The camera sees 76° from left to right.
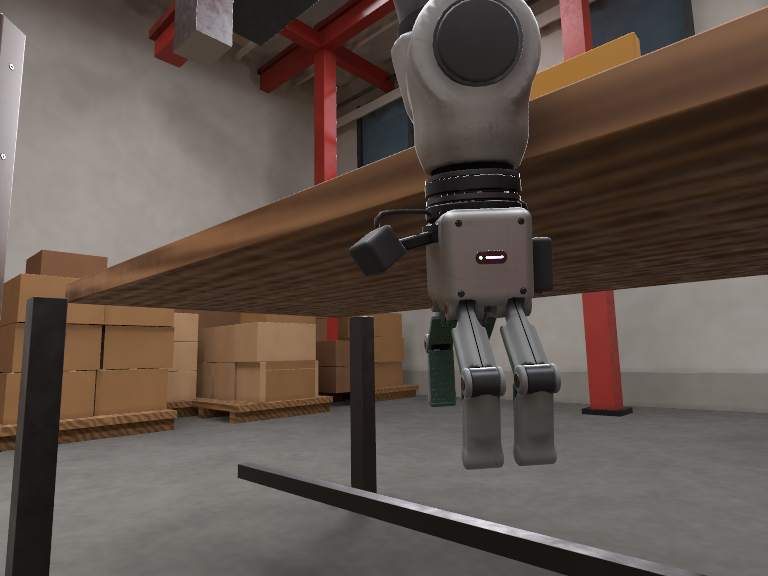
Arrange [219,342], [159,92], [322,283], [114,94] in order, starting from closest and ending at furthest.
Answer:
[322,283] < [219,342] < [114,94] < [159,92]

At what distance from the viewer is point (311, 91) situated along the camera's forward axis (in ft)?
28.422

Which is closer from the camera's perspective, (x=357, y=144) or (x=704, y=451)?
(x=704, y=451)

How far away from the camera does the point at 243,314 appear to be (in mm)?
5018

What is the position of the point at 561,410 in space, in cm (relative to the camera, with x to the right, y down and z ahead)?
(175.4, 121.0, 482.0)

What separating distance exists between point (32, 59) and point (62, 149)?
3.402ft

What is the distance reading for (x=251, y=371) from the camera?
4714mm

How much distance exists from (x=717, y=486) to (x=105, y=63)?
7391 mm

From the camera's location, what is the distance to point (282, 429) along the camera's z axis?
3935 mm

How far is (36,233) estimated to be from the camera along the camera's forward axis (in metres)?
5.431

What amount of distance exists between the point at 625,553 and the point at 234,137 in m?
7.367

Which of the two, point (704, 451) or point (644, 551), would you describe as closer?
point (644, 551)

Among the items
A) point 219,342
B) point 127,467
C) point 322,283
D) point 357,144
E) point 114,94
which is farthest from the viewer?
point 357,144

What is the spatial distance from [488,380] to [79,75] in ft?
23.925

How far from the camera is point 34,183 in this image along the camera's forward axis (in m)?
5.469

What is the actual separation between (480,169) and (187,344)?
5288mm

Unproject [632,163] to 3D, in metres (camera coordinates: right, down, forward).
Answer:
(0.205, -0.103, 0.402)

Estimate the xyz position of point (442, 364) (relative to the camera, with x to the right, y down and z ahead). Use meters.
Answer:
(0.047, 0.062, 0.393)

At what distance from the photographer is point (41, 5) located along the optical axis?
5711mm

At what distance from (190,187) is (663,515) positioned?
666.5cm

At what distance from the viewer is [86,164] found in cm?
587.8

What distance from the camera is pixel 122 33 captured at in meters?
6.359

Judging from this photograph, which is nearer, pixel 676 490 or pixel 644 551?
pixel 644 551
